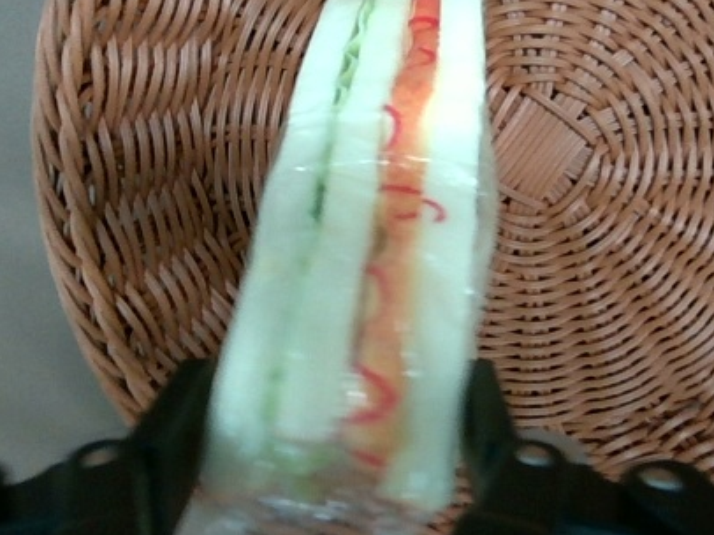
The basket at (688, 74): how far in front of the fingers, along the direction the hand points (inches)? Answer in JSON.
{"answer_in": 2.8}
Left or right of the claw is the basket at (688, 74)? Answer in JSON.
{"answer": "right"}
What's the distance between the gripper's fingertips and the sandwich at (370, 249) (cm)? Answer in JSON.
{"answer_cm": 4.1}
